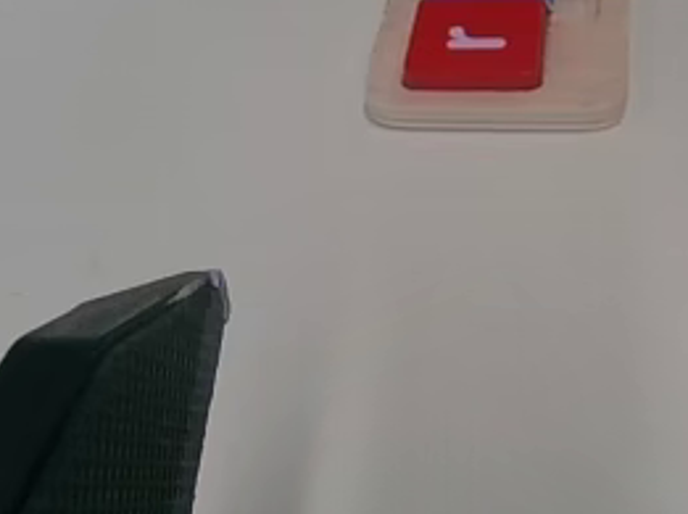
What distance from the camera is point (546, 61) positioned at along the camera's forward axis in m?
0.225

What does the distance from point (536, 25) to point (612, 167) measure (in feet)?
0.145

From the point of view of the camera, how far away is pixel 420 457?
0.169m

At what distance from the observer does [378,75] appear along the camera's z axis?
23.2cm

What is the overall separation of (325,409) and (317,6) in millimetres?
115

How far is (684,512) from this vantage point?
155mm

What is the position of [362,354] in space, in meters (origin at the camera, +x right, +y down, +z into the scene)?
(0.004, 0.017, 0.184)

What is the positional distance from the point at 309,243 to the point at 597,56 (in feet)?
0.251

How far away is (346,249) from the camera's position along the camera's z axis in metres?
0.200

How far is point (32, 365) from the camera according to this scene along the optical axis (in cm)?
7.8

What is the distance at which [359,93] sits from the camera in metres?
0.230

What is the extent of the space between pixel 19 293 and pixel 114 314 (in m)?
0.131

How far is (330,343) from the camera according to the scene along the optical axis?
187 millimetres

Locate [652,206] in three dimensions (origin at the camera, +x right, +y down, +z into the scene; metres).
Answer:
(0.059, -0.010, 0.194)

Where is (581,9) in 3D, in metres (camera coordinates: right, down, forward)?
(0.055, -0.058, 0.234)

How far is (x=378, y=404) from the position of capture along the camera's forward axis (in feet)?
0.581

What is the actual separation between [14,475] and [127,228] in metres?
0.151
